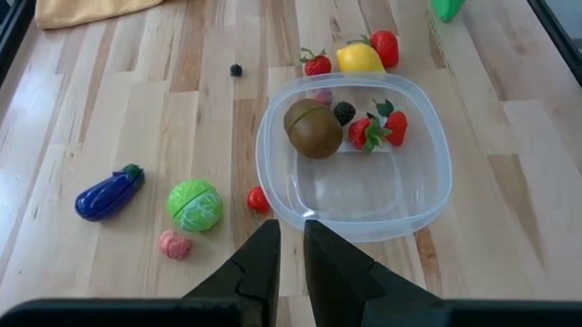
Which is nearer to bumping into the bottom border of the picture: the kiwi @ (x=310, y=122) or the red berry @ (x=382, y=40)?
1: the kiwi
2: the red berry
1
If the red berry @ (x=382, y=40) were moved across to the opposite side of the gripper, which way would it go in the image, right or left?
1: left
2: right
1
